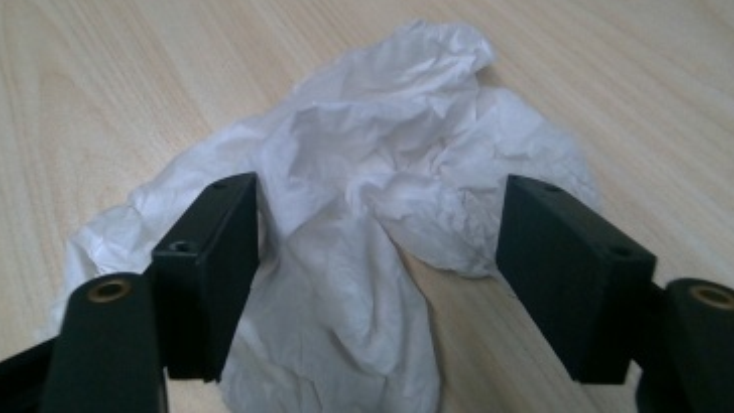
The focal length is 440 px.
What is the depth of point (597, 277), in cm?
6.2
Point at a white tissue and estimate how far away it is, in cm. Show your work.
Position in the image: (382, 156)
Edge pixels: (248, 119), (437, 373)
Size in the image = √((437 - 248)² + (373 - 119)²) = 317 px
True size ≈ 7.2 cm
Distance = focal length × true size / size in the image = 440 × 7.2 / 317 = 10.0 cm
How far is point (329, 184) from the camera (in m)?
0.093
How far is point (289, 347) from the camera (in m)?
0.087
